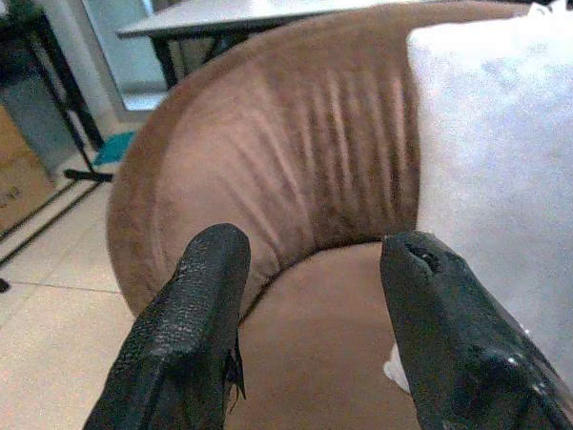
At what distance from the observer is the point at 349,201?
26.42 inches

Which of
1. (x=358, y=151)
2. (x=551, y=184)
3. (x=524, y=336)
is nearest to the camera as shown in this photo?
(x=524, y=336)

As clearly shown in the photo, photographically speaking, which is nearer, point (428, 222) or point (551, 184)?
point (551, 184)

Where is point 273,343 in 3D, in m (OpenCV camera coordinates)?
(-0.019, 0.188, 0.571)

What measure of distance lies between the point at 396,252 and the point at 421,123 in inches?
12.76

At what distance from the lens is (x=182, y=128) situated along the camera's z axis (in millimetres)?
556

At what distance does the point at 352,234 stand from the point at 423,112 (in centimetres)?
35.7

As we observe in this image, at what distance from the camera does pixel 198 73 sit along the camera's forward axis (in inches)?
24.70

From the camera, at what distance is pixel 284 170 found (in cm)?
63.3

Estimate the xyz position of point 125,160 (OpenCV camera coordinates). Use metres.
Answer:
(-0.224, -0.076, 0.545)

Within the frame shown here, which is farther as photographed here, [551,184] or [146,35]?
[146,35]

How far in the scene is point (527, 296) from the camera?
1.024 ft

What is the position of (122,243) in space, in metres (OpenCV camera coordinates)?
(-0.211, 0.037, 0.505)

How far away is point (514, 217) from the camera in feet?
1.01

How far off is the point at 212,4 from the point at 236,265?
42.35 inches

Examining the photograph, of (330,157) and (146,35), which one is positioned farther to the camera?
(146,35)

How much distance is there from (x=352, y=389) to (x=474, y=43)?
0.41m

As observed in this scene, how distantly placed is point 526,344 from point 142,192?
0.51 metres

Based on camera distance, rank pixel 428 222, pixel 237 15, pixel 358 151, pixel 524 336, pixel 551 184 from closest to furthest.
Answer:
1. pixel 524 336
2. pixel 551 184
3. pixel 428 222
4. pixel 358 151
5. pixel 237 15

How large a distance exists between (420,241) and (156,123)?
546 millimetres

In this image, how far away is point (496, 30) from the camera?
1.103ft

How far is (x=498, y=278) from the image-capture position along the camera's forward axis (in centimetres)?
32.5

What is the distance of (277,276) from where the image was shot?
69.2 centimetres
